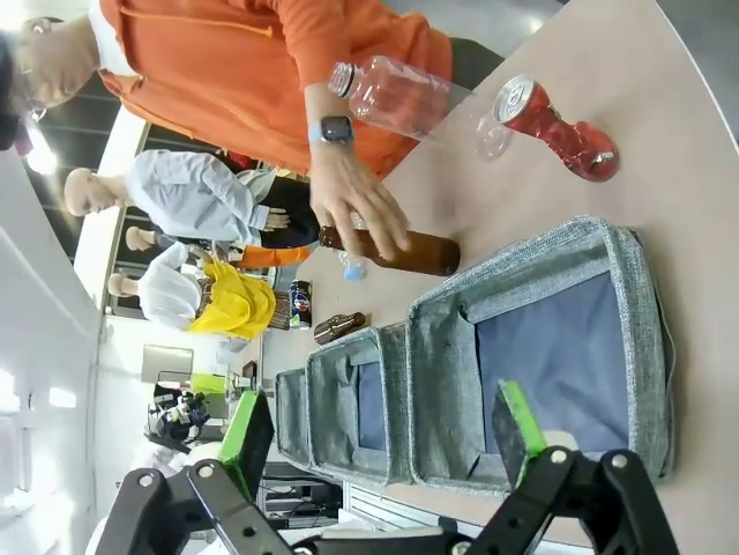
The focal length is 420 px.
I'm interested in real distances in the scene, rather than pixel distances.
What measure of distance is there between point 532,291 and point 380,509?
0.75m

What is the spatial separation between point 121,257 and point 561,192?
5516mm

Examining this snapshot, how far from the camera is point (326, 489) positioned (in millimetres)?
2402

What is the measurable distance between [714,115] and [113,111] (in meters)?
4.79

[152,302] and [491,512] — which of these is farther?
[152,302]

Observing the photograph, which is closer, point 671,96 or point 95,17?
point 671,96

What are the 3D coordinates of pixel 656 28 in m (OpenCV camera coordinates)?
(0.282, -0.253, 0.286)

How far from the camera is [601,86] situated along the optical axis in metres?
0.36

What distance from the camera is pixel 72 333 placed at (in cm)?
365.6

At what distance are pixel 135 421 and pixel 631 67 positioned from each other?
581.4 centimetres

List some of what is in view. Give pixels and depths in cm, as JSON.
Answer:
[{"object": "red can", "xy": [554, 125], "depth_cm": 31.6}]

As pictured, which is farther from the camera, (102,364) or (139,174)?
(102,364)

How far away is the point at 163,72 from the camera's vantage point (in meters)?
0.57

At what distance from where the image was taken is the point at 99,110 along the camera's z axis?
3451 mm

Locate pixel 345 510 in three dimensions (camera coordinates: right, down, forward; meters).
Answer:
(-0.072, 0.653, 1.095)

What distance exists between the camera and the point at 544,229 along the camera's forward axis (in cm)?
42.7

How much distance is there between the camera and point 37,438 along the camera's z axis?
251.1cm

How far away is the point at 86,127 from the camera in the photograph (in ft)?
11.24
